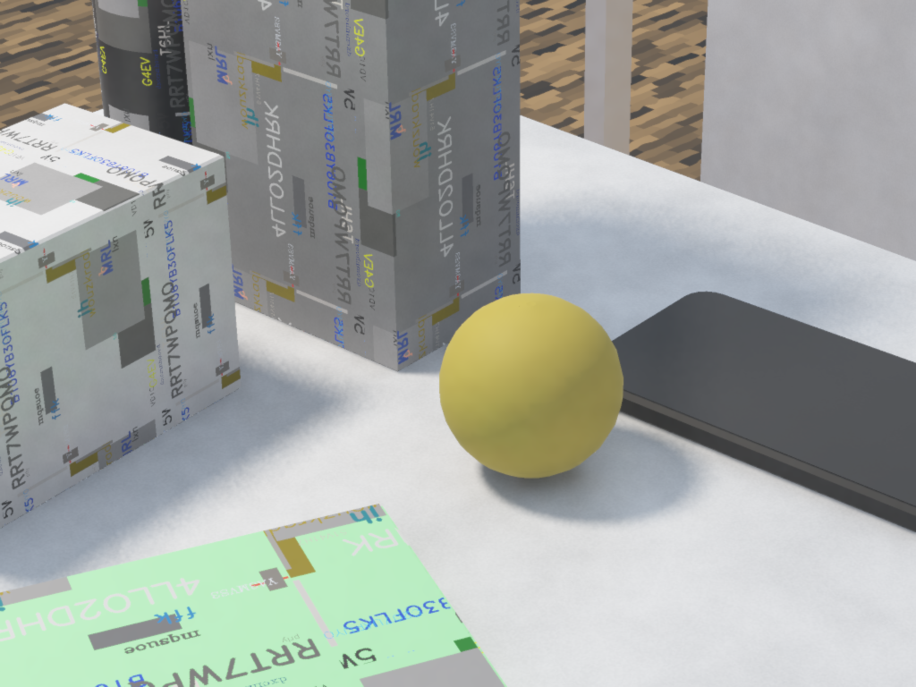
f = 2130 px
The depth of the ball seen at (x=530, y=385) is 60.0 cm.
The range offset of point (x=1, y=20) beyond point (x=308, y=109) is 298.9 cm.
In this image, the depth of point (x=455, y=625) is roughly 54.7 cm.
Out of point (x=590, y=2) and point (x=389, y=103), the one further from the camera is point (x=590, y=2).
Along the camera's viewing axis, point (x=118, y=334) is 62.8 cm out.
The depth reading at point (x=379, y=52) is 63.8 cm.
